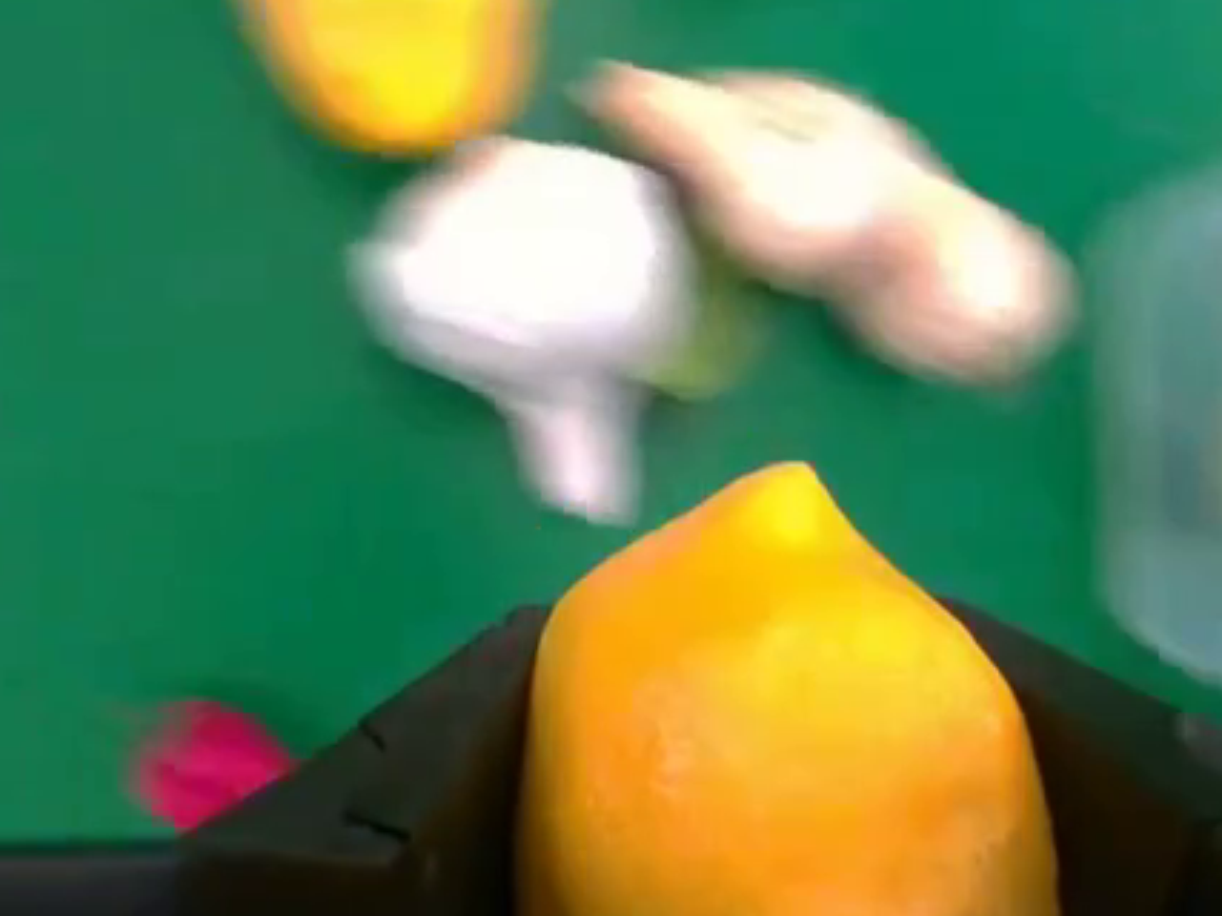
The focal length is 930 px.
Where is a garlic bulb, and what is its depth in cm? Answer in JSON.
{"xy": [522, 267], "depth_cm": 17.6}
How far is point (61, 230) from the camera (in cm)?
19.5
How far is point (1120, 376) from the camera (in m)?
0.259
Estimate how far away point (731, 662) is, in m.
0.075
